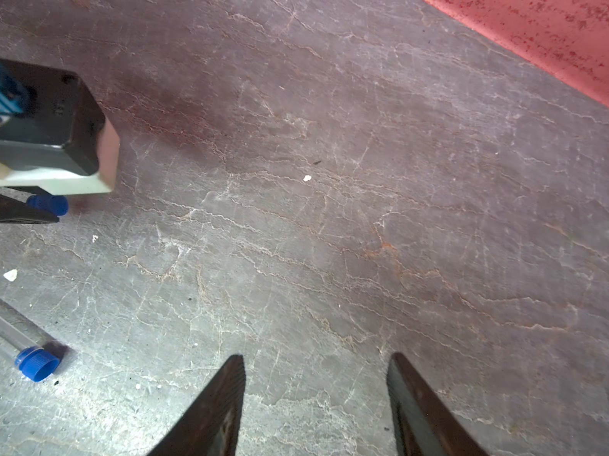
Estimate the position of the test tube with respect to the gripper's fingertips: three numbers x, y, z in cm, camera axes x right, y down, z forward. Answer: (-21.0, 2.6, 8.8)
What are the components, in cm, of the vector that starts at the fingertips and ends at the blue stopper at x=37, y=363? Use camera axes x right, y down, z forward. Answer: (-18.5, 3.4, 7.7)
